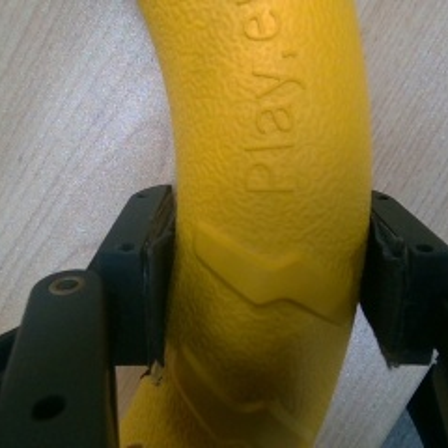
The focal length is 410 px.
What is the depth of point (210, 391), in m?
0.071
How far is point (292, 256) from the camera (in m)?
0.067
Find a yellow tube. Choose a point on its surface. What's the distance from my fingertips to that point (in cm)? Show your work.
Where the fingertips would meet: pixel (251, 206), depth ~ 10.8 cm
Yellow tube: pixel (262, 56), depth ~ 6.5 cm
Forward = object depth - fingertip depth = 6.5 - 10.8 = -4.3 cm
Right of the fingertips ~ 0.0 cm
Down from the fingertips ~ -2.2 cm
Straight-line distance = sqrt(forward**2 + right**2 + down**2) = sqrt((-4.3)**2 + 0.0**2 + (-2.2)**2) = 4.8 cm
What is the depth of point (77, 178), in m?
0.110
